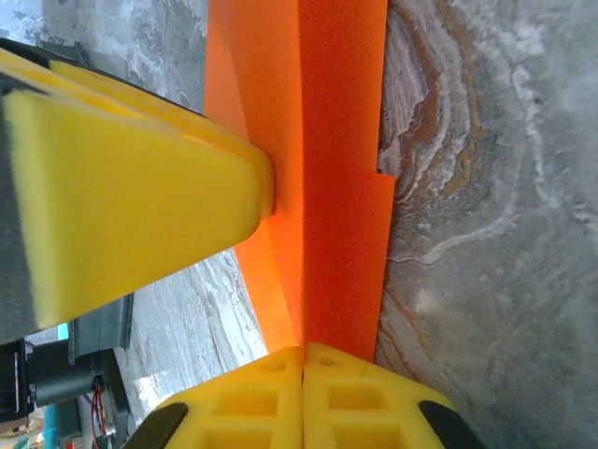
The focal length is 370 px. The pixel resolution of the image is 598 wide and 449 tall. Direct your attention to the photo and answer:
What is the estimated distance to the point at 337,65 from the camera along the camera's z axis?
0.08 metres

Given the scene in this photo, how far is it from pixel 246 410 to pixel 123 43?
28.6cm

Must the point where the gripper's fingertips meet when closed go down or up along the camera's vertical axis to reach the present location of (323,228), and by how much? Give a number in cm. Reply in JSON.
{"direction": "up", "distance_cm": 3.5}

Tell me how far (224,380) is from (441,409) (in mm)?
40

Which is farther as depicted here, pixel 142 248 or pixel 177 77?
pixel 177 77

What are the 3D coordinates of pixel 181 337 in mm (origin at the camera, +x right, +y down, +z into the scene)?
(-64, 60, 196)

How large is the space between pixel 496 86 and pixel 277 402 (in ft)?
0.22

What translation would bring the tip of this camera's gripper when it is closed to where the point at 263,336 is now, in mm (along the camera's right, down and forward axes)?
(-13, 2, 29)

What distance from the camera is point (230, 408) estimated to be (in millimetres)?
70

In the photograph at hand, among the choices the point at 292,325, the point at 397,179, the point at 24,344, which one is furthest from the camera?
the point at 24,344

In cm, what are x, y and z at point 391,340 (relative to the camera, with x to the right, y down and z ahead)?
(2.0, 2.6, 8.1)

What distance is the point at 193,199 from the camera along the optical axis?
64mm

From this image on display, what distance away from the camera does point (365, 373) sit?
0.07 m

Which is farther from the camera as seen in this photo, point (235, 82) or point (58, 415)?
point (58, 415)

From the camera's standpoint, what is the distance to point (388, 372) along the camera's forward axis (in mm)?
74

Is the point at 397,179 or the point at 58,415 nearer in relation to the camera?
the point at 397,179

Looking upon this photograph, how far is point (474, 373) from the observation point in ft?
0.22

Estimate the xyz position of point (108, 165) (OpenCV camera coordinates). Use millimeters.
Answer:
(-29, -9, 55)

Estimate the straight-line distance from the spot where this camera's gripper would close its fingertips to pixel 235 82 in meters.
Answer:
0.09

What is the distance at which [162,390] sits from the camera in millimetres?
234

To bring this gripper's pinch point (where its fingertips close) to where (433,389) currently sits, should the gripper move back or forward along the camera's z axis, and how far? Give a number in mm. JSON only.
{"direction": "back", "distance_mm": 26}

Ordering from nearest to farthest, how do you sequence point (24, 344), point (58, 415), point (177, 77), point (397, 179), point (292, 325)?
point (397, 179), point (292, 325), point (177, 77), point (24, 344), point (58, 415)

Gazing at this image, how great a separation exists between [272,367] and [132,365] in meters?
0.28

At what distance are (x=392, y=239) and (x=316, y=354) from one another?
0.03 m

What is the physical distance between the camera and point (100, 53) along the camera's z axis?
0.35 metres

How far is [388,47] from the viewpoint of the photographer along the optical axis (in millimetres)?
77

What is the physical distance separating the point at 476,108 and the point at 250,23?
7.4 centimetres
